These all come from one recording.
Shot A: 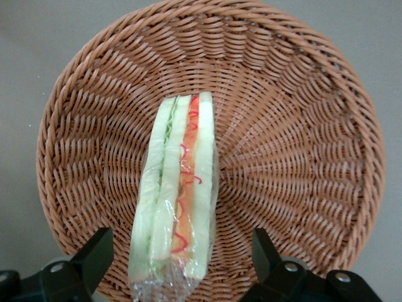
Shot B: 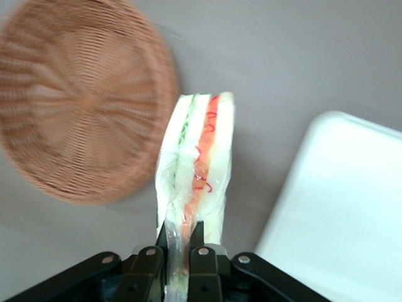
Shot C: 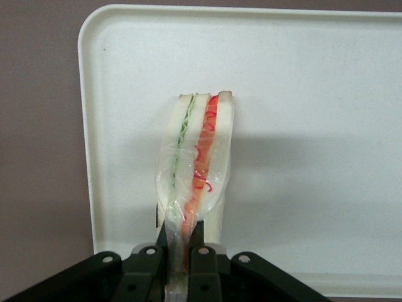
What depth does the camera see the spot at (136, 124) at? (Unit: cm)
22.0 cm
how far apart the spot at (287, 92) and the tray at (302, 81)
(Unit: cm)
1.5 cm
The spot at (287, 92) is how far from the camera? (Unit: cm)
21.5 cm
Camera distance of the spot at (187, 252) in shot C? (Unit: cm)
13.2 cm
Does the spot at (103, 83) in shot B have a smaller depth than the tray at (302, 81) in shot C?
Nope
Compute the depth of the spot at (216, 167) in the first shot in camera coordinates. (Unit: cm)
18.7 cm
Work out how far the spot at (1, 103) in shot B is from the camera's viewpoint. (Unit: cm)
36.3 cm
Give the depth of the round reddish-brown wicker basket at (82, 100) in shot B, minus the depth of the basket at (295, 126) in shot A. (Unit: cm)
14.2 cm
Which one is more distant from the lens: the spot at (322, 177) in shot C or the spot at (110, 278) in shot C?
The spot at (322, 177) in shot C
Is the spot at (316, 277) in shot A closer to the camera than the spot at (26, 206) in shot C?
Yep
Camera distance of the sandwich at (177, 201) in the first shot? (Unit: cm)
15.4 cm
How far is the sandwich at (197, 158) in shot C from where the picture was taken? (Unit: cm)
16.3 cm
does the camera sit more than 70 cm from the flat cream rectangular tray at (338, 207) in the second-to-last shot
Nope
